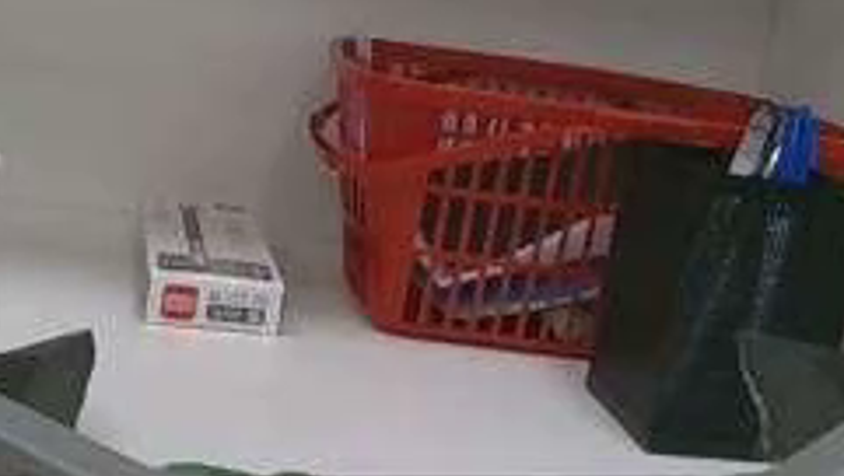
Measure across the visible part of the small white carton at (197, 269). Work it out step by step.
Physical size ≈ 5.7 cm
Endpoints: (148, 269), (274, 269)
Apparent size = 274 - 148 = 126 px
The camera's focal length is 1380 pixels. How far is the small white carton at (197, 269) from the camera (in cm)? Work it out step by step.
Depth = focal length × physical size / apparent size = 1380 × 5.7 / 126 = 62.4 cm
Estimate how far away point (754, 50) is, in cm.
78.2
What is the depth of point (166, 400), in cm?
49.7
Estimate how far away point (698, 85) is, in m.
0.780
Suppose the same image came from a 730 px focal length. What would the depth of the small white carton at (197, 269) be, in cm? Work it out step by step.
Depth = focal length × physical size / apparent size = 730 × 5.7 / 126 = 33.0 cm
